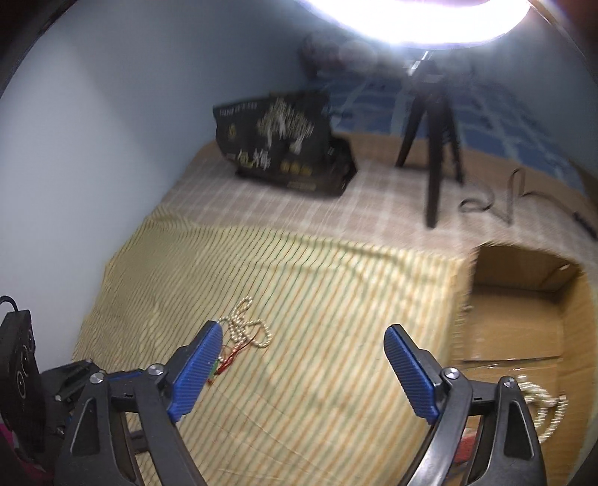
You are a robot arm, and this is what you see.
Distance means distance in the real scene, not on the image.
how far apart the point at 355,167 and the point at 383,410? ~32.0 cm
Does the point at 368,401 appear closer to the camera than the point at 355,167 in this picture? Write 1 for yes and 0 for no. 1
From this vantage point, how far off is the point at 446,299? ~19.4 cm
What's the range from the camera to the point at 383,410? ~15.9 cm
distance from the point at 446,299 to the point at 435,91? ~21.8 cm
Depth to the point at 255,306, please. ~25.3 cm
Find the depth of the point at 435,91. ~16.1 cm
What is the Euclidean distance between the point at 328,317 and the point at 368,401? ~9.2 cm
